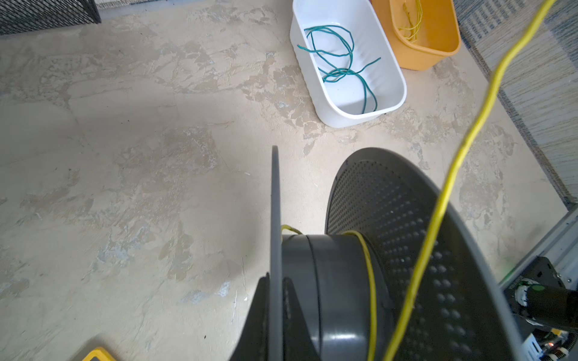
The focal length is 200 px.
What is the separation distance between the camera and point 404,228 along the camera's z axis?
0.10 m

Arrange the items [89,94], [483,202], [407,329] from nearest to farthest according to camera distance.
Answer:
1. [407,329]
2. [89,94]
3. [483,202]

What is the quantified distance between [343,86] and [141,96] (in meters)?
0.36

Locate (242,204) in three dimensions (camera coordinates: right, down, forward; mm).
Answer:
(-56, 44, 321)

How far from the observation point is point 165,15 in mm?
368

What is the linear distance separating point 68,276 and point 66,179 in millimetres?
120

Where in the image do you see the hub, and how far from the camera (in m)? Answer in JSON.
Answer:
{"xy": [371, 282], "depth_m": 0.118}

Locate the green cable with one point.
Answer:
(340, 59)

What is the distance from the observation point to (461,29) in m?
0.57

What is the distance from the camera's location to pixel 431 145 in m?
0.43

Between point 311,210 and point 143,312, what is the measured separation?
0.27 meters

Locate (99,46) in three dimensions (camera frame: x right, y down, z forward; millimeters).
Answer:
(-290, -196, 331)

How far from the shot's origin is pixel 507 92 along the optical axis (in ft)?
1.74

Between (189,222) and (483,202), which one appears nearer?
(189,222)

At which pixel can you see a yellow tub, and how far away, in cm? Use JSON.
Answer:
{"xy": [438, 30], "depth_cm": 45.7}

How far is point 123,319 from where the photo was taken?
0.26m

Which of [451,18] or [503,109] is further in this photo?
[503,109]

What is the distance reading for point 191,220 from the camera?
30.1 centimetres

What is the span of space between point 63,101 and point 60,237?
0.19 metres

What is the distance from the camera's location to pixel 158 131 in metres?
0.32
